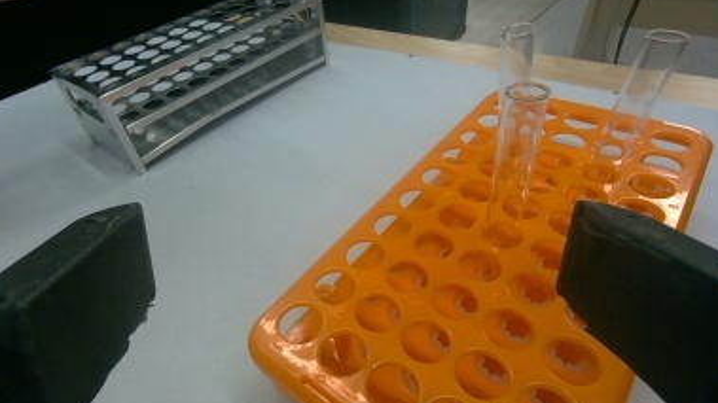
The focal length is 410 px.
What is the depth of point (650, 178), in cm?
20.4
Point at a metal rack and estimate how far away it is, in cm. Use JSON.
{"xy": [154, 86], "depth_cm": 34.0}
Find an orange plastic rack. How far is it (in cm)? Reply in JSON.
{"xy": [425, 343], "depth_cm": 15.7}
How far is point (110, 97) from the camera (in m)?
0.309
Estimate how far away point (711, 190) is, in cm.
25.7
